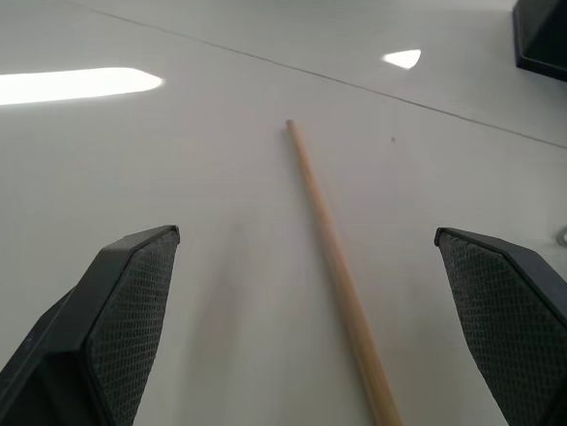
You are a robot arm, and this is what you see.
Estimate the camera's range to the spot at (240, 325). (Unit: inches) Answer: Roughly 5.5 in.
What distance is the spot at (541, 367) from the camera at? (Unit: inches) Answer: The spot at (541, 367) sits about 2.5 in away.
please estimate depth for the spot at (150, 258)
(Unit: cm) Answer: About 8.2 cm from the camera.
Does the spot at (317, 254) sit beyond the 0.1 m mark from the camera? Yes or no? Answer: yes
